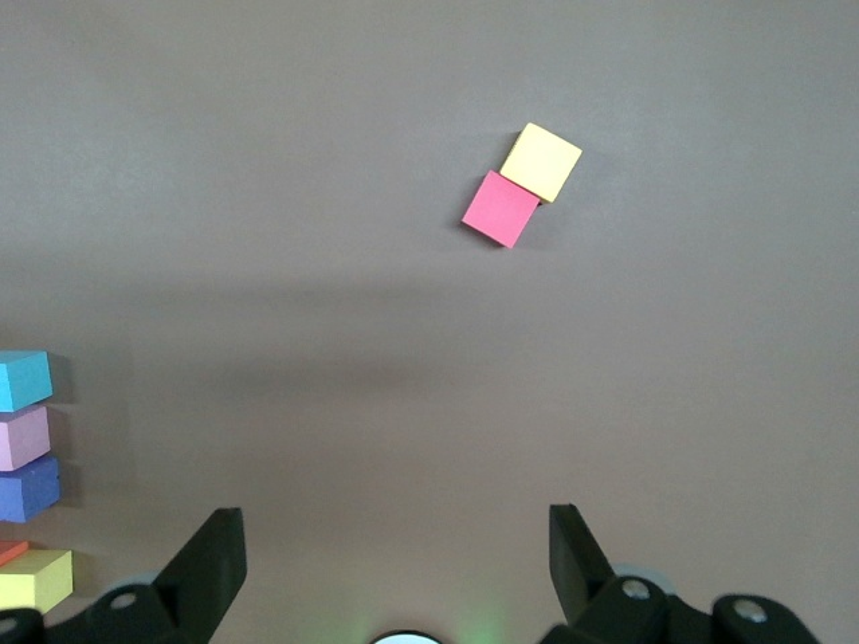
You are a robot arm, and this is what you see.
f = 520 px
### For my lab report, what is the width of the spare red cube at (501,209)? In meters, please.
A grasp on the spare red cube at (501,209) requires a jaw opening of about 0.060 m.

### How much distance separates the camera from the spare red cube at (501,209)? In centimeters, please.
The z-distance from the camera to the spare red cube at (501,209) is 53.6 cm.

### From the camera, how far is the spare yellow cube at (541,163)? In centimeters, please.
The spare yellow cube at (541,163) sits 52.2 cm from the camera.

